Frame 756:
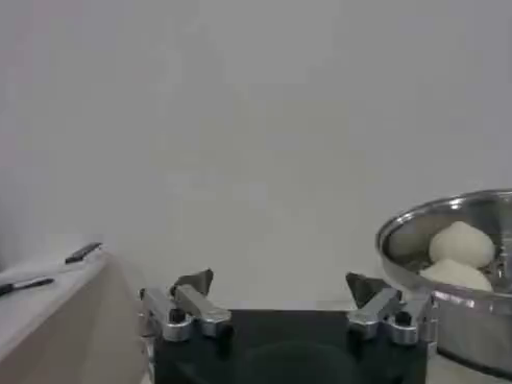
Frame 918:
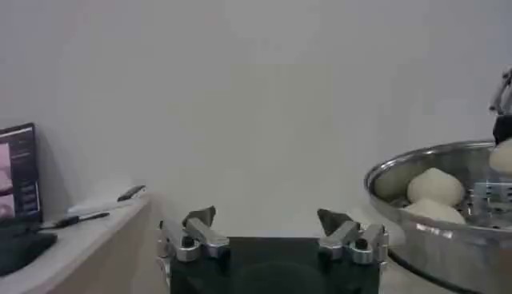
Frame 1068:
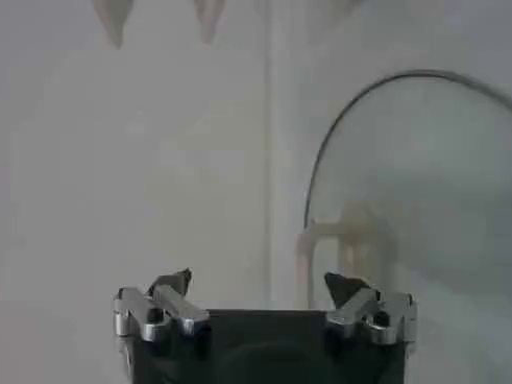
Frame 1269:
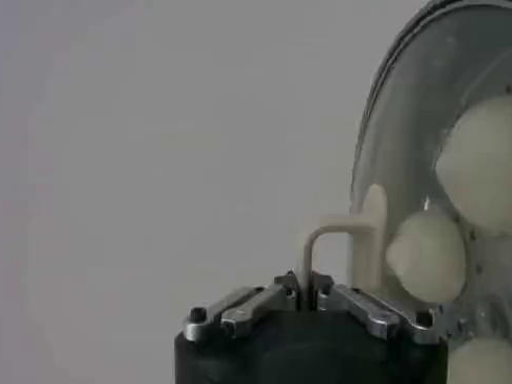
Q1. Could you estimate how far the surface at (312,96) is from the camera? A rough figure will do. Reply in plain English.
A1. The depth at the surface at (312,96) is 458 mm.

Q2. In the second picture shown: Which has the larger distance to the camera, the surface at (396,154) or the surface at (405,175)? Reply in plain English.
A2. Of the surface at (396,154) and the surface at (405,175), the one farther from the camera is the surface at (396,154).

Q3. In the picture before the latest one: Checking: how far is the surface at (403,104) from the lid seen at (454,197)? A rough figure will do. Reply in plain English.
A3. A string stretched from the surface at (403,104) to the lid seen at (454,197) would measure 74 mm.

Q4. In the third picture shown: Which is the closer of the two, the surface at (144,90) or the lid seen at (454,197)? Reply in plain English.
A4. Of the surface at (144,90) and the lid seen at (454,197), the shallower in depth is the lid seen at (454,197).

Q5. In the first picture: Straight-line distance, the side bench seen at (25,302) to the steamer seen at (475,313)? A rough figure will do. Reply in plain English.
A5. The segment joining the side bench seen at (25,302) and the steamer seen at (475,313) has a length of 586 mm.

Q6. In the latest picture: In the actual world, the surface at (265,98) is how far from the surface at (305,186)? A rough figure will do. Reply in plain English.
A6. distance from the surface at (265,98) to the surface at (305,186) is roughly 132 mm

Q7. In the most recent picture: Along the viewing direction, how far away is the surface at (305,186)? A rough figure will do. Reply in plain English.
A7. By my estimate, the surface at (305,186) is 483 mm from the camera.

